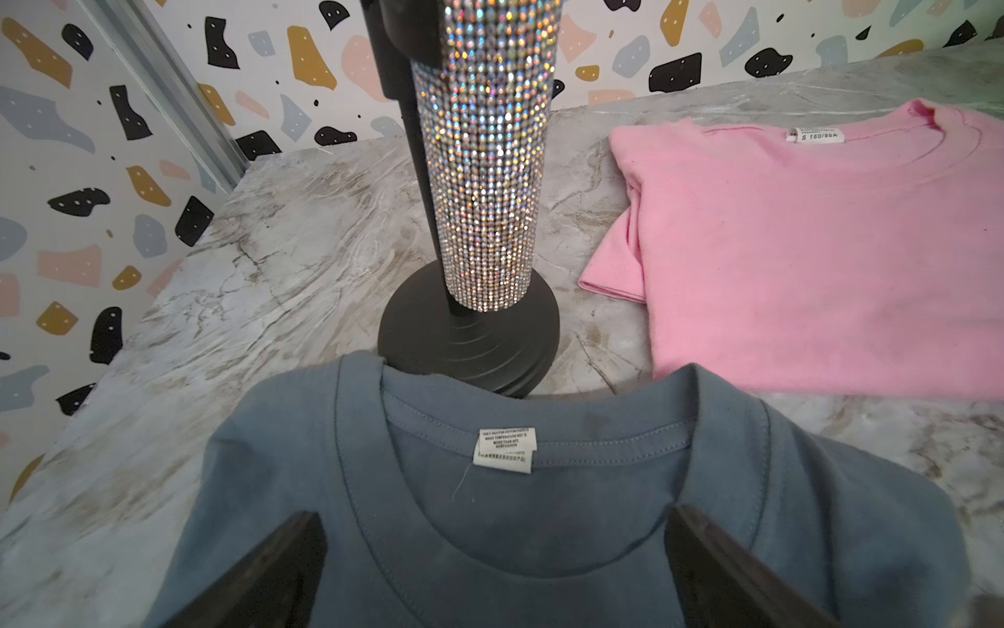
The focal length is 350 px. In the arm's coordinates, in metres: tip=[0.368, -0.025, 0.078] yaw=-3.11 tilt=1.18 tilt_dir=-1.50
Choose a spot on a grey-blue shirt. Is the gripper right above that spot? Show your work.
Grey-blue shirt: at (458, 544)
Spot straight below the gripper: (512, 557)
Offset right in the image ~ -0.022 m
Offset up in the image ~ 0.005 m
Image right, in the arm's axes = (cos(yaw), sin(yaw)) = (cos(-3.11), sin(-3.11)) = (-1.000, -0.032)
Image up, in the arm's axes = (-sin(yaw), cos(yaw)) = (0.032, -1.000)
Move = offset right * image right + offset up * image up = -0.022 * (-1.000, -0.032) + 0.005 * (0.032, -1.000) = (0.022, -0.004) m
Target = tip + move = (0.368, -0.025) + (0.022, -0.004) = (0.390, -0.029) m
Distance to move = sqrt(0.022**2 + (-0.004)**2) = 0.022 m
Lined up (within 0.02 m)? 0.022 >= 0.02, so no
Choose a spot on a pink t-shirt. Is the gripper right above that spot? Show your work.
Pink t-shirt: at (810, 262)
Spot straight below the gripper: (512, 557)
Offset right in the image ~ 0.174 m
Offset up in the image ~ 0.129 m
Image right, in the arm's axes = (cos(yaw), sin(yaw)) = (cos(-3.11), sin(-3.11)) = (-1.000, -0.032)
Image up, in the arm's axes = (-sin(yaw), cos(yaw)) = (0.032, -1.000)
Move = offset right * image right + offset up * image up = 0.174 * (-1.000, -0.032) + 0.129 * (0.032, -1.000) = (-0.170, -0.135) m
Target = tip + move = (0.368, -0.025) + (-0.170, -0.135) = (0.198, -0.160) m
Distance to move = sqrt((-0.170)**2 + (-0.135)**2) = 0.217 m
Lined up (within 0.02 m)? 0.217 >= 0.02, so no
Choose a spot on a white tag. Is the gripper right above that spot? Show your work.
White tag: at (803, 134)
Spot straight below the gripper: (512, 557)
Offset right in the image ~ 0.237 m
Offset up in the image ~ 0.258 m
Image right, in the arm's axes = (cos(yaw), sin(yaw)) = (cos(-3.11), sin(-3.11)) = (-1.000, -0.032)
Image up, in the arm's axes = (-sin(yaw), cos(yaw)) = (0.032, -1.000)
Move = offset right * image right + offset up * image up = 0.237 * (-1.000, -0.032) + 0.258 * (0.032, -1.000) = (-0.229, -0.266) m
Target = tip + move = (0.368, -0.025) + (-0.229, -0.266) = (0.139, -0.291) m
Distance to move = sqrt((-0.229)**2 + (-0.266)**2) = 0.351 m
Lined up (within 0.02 m)? 0.351 >= 0.02, so no
